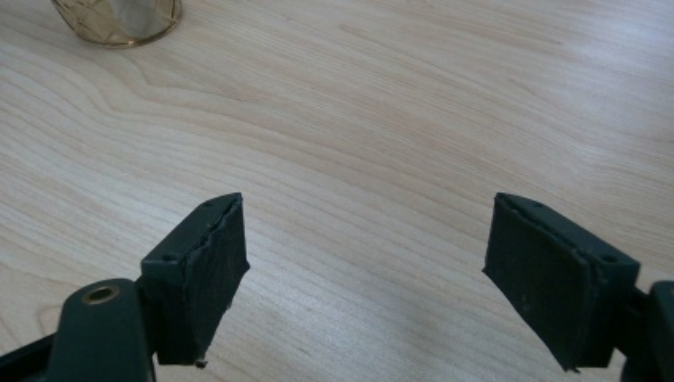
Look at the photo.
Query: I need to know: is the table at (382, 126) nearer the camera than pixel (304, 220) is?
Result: Nope
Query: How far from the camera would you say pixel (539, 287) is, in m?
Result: Its depth is about 0.077 metres.
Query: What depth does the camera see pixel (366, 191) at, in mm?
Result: Roughly 164 millimetres.
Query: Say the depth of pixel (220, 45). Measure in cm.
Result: It's 22.1 centimetres away.
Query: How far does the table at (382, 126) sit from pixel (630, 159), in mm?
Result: It's about 132 millimetres.
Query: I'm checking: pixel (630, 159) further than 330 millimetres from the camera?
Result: Nope
